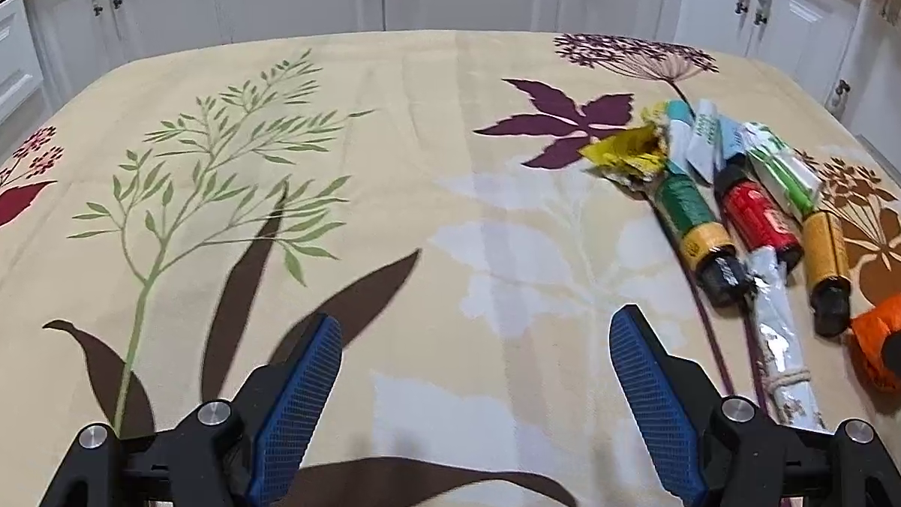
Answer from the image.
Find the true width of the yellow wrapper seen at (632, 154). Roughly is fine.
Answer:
3 cm
